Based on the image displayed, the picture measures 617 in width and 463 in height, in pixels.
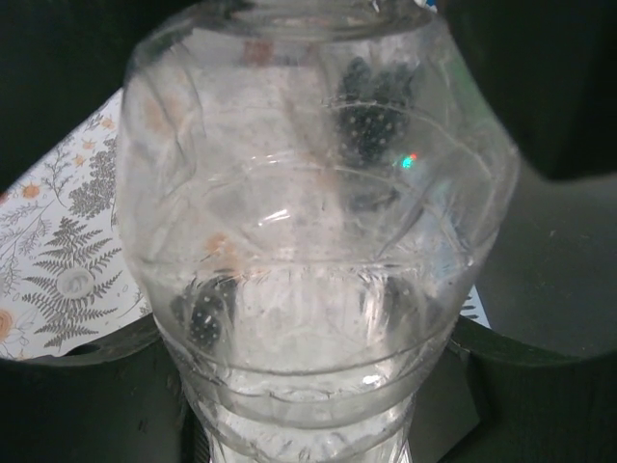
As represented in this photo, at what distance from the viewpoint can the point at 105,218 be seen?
0.445 metres

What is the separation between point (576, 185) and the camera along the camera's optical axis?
486 millimetres

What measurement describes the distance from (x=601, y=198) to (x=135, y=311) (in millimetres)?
569

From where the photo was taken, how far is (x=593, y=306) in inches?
16.25

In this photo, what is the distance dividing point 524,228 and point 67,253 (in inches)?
21.39

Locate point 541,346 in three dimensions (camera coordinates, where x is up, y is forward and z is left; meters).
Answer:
(-0.119, 0.387, -0.245)

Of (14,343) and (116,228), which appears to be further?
(116,228)

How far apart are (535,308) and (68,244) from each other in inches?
20.67

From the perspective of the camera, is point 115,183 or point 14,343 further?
point 115,183

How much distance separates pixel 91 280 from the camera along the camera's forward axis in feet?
1.316

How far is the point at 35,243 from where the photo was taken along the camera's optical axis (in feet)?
1.383

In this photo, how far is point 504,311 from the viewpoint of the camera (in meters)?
0.407

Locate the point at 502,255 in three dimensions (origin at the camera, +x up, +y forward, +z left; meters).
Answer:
(-0.027, 0.448, -0.236)

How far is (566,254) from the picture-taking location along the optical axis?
447 mm

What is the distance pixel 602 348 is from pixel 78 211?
1.962 feet

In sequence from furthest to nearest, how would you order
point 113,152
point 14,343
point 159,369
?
point 113,152
point 14,343
point 159,369

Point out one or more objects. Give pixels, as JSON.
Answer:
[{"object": "colourless bottle", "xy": [308, 250]}]

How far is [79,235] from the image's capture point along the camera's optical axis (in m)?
0.430
